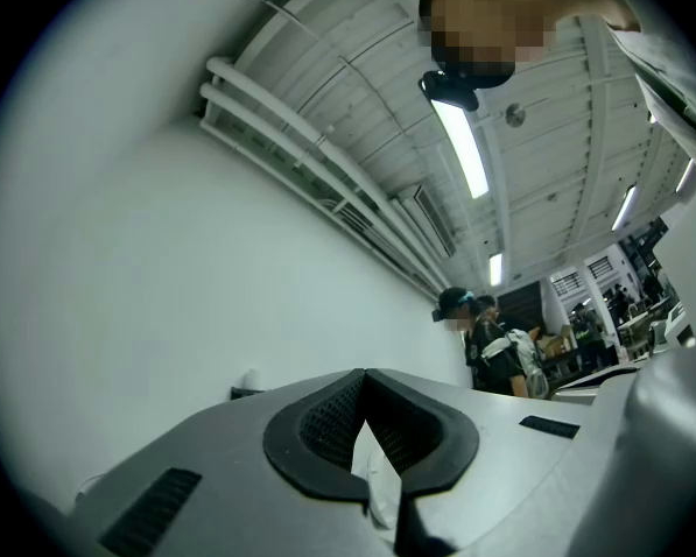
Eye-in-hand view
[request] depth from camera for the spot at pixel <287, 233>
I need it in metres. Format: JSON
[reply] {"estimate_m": 1.19}
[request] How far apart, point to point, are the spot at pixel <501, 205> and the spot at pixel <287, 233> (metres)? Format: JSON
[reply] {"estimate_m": 2.29}
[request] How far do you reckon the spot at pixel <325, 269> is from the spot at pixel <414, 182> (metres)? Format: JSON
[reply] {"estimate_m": 1.27}
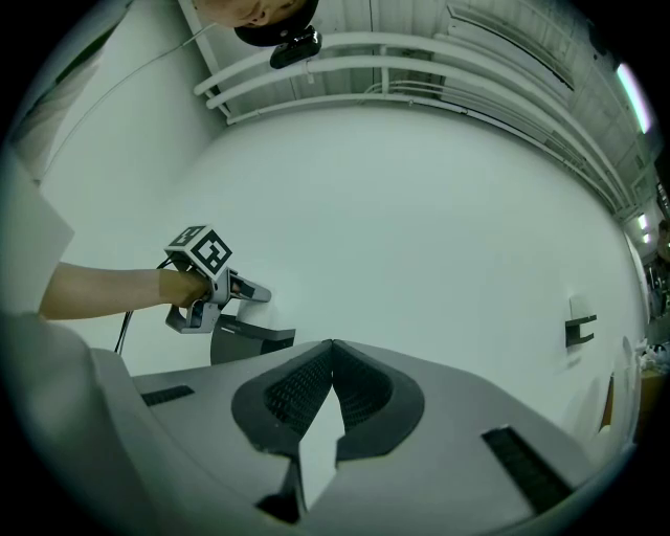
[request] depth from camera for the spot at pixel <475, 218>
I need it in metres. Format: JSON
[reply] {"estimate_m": 0.41}
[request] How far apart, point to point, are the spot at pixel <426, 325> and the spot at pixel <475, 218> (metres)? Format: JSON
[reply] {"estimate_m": 0.39}
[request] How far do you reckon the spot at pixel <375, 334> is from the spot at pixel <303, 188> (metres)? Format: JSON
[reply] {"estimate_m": 0.52}
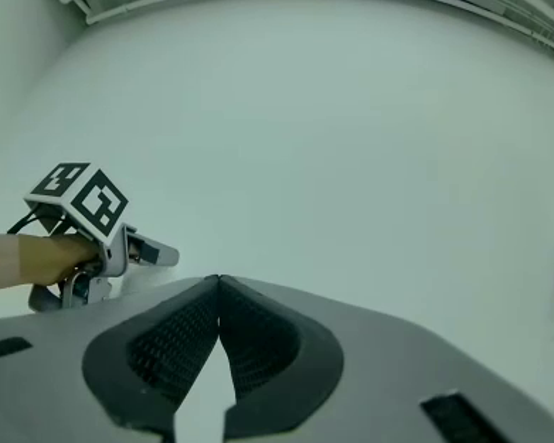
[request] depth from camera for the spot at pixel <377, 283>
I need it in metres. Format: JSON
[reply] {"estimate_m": 0.37}
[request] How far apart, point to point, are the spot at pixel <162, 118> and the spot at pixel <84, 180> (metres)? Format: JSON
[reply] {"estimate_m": 0.41}
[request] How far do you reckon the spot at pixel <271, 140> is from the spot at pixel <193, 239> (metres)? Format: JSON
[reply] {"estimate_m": 0.27}
